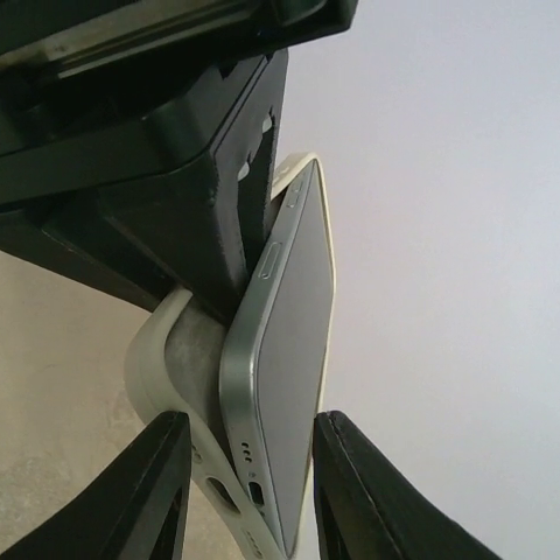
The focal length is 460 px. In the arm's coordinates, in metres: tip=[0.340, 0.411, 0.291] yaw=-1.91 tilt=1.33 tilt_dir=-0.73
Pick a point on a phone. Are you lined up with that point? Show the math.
Phone: pixel (273, 362)
Spot straight below the gripper: (251, 436)
Error right in the image ≈ -0.003 m
Error up in the image ≈ 0.014 m
Image right, in the arm's axes = (cos(yaw), sin(yaw)) = (cos(-1.91), sin(-1.91)) = (-0.333, -0.943)
Image up, in the arm's axes = (-sin(yaw), cos(yaw)) = (0.943, -0.333)
Move = error right · image right + error up · image up = -0.003 · (-0.333, -0.943) + 0.014 · (0.943, -0.333) = (0.014, -0.002) m
Target = tip + move = (0.340, 0.411) + (0.014, -0.002) = (0.354, 0.409) m
Length of the move = √(0.014² + (-0.002)²) = 0.014 m
Lined up (within 0.02 m)? 0.014 < 0.02, so yes
